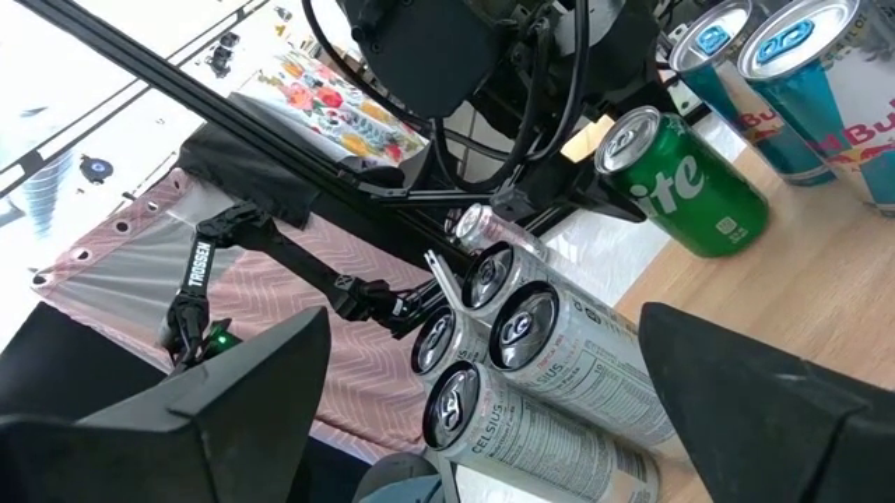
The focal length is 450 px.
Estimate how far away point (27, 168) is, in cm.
183.9
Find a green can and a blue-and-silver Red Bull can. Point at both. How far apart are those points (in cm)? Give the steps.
Green can: pixel (657, 161), depth ≈ 28.9 cm
Blue-and-silver Red Bull can: pixel (815, 63), depth ≈ 20.3 cm
Gap across the image ≈ 4.2 cm
Depth gap = 28.9 - 20.3 = 8.6 cm
Straight-line distance = √(gap across the image² + depth gap²) = √(4.2² + 8.6²) = 9.6 cm
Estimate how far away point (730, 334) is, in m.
0.087
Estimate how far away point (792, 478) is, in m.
0.068
